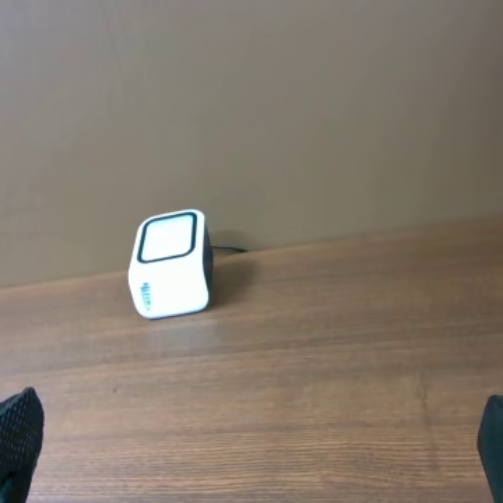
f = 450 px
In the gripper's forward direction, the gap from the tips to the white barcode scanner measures thirty-eight centimetres.
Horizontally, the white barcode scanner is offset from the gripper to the left.
